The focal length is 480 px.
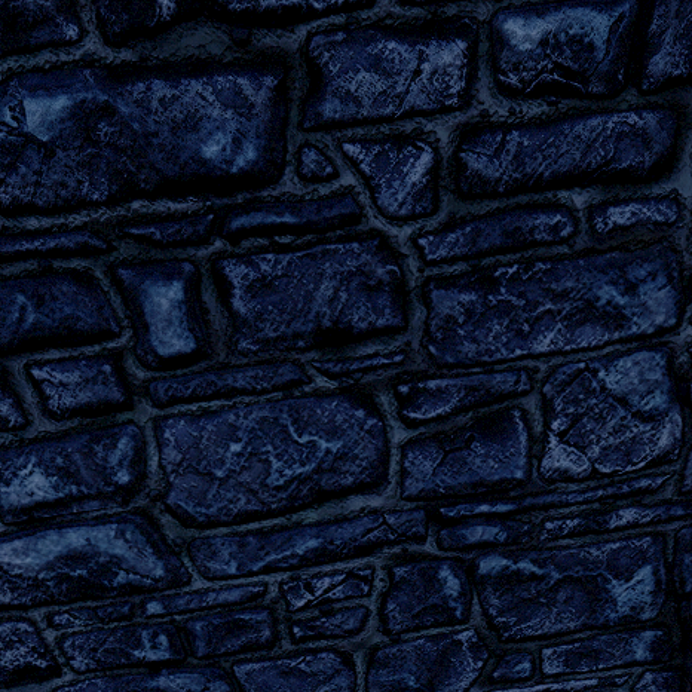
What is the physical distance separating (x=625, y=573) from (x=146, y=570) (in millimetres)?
2102

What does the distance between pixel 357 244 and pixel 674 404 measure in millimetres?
1397

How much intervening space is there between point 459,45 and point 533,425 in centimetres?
137

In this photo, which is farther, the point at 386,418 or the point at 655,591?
the point at 655,591

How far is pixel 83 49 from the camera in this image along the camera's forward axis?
4.47 feet

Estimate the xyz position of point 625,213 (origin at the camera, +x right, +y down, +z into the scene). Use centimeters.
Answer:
(95, -45, 158)

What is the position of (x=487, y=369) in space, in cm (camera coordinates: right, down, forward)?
(53, 8, 177)

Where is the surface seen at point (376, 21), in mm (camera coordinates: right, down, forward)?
(90, -956, 1353)

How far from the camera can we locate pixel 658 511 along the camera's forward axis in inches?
80.3

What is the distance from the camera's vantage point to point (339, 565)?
6.87ft

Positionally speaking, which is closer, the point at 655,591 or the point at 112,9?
the point at 112,9

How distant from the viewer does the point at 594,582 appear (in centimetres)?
218

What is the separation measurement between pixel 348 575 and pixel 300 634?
402 millimetres

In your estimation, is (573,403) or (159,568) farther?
(159,568)

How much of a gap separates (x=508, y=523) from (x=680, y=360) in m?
0.94

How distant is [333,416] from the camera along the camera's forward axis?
1.83 metres

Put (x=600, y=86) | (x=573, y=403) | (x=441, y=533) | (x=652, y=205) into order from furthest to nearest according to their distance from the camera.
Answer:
(x=441, y=533), (x=573, y=403), (x=652, y=205), (x=600, y=86)

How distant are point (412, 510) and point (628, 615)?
1218 mm

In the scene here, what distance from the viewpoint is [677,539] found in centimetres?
210

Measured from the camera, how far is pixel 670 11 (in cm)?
136

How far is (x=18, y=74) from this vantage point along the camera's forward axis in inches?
54.4

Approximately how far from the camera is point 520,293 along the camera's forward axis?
65.8 inches

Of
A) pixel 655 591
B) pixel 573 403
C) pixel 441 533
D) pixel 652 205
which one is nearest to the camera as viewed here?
pixel 652 205
